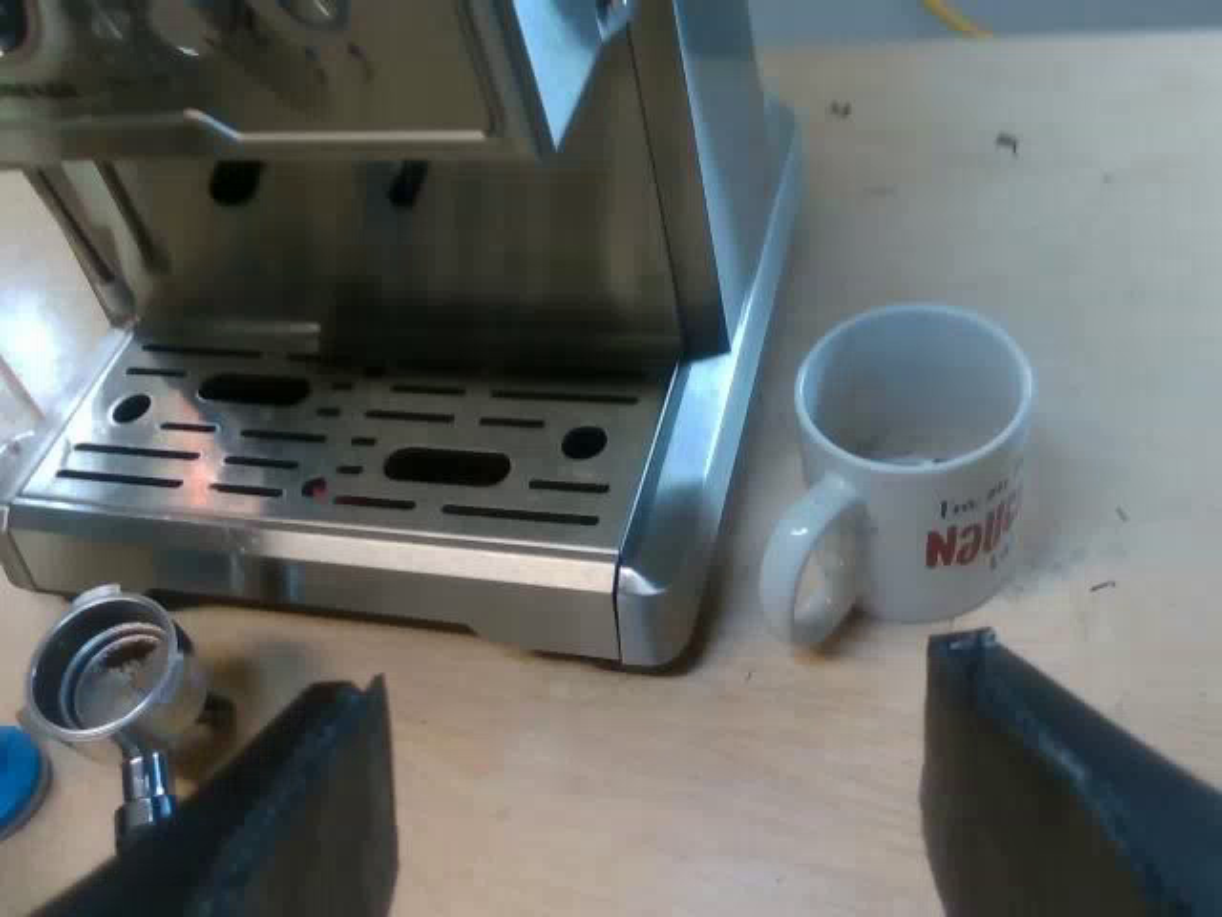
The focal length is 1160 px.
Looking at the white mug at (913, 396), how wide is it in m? 0.079
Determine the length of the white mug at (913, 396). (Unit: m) 0.122
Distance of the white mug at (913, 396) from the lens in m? 0.467
